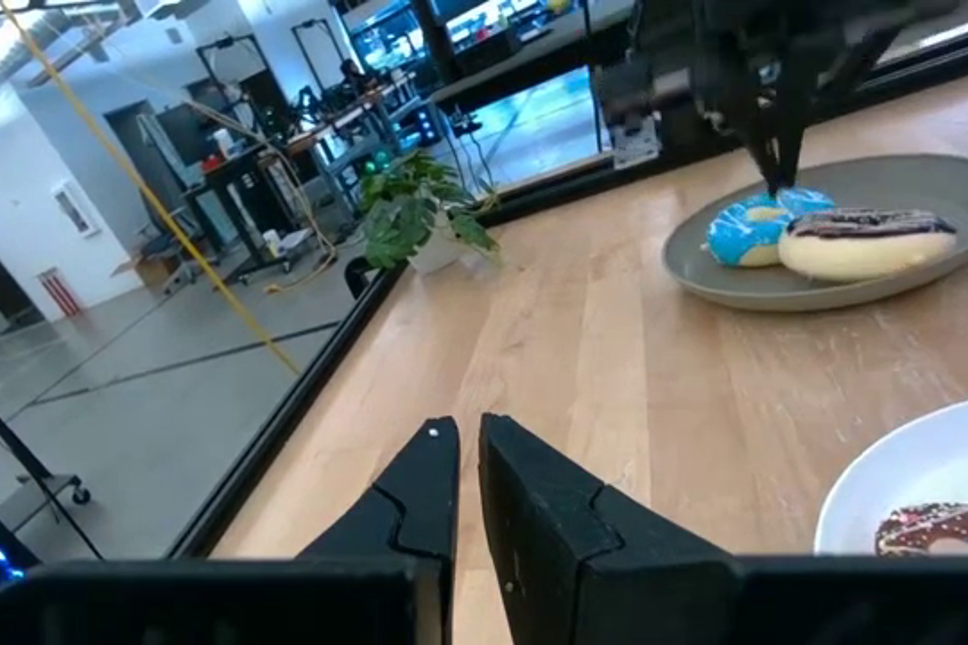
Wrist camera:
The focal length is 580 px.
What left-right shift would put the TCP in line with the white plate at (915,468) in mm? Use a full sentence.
The left/right displacement of the white plate relative to the tool tip is 193 mm to the right.
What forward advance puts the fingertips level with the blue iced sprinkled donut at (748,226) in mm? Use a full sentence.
Projected onto the approach axis, the distance from the fingertips to the blue iced sprinkled donut at (748,226) comes to 310 mm.
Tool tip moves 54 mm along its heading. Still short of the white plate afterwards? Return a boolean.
true
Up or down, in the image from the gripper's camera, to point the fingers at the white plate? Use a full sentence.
Aiming the end effector at the white plate requires, in the camera image, a move down.
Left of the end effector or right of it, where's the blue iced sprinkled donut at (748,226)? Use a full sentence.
With the gripper as reference, the blue iced sprinkled donut at (748,226) sits to the right.
